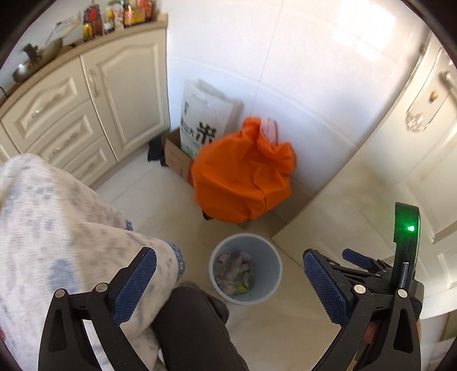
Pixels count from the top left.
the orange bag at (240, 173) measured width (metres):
0.377
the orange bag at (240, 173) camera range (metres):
0.606
